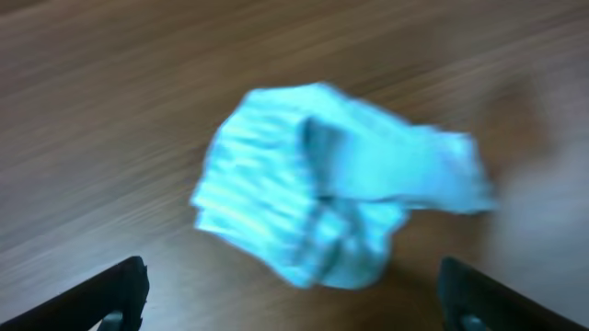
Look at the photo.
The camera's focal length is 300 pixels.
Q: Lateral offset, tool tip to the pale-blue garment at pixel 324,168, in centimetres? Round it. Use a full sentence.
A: Measured left/right from the fingertips, the pale-blue garment at pixel 324,168 sits 2 centimeters to the right.
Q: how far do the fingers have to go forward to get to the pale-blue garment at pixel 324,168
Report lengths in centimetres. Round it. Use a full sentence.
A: The gripper's remaining advance to be level with the pale-blue garment at pixel 324,168 is 11 centimeters.
